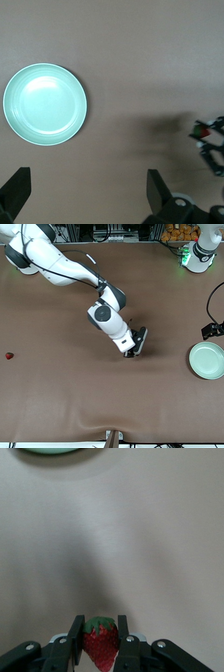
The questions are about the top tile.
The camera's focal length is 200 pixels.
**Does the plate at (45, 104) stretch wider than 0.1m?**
Yes.

